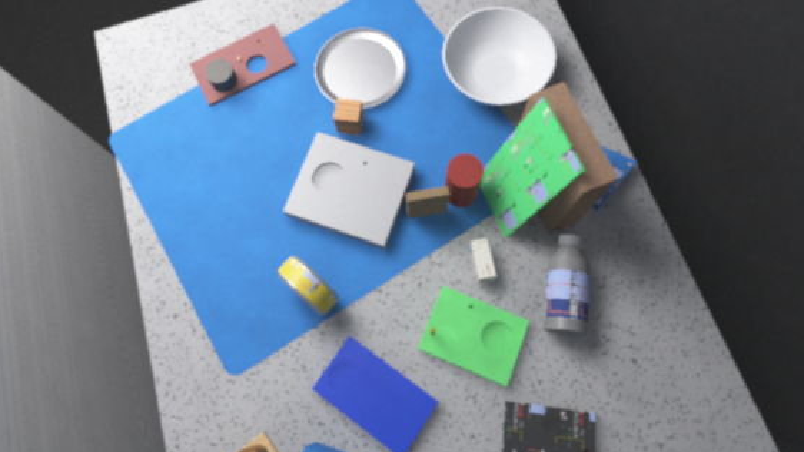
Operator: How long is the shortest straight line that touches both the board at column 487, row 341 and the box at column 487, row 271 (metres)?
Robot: 0.023 metres
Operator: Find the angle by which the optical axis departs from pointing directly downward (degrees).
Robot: 16 degrees
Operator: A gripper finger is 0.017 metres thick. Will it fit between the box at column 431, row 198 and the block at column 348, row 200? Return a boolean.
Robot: false
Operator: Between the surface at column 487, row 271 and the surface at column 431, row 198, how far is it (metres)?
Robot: 0.124 metres
